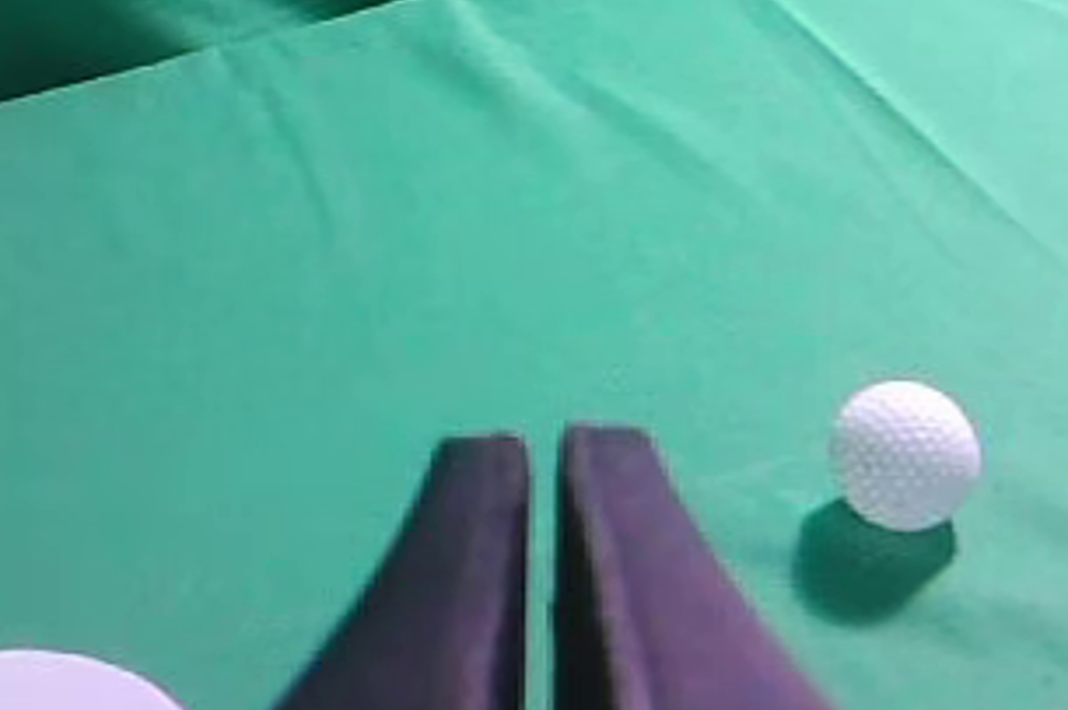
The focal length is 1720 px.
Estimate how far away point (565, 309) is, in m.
0.588
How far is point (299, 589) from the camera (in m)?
0.488
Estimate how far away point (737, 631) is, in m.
0.091
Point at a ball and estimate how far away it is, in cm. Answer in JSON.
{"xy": [905, 445], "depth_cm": 46.2}
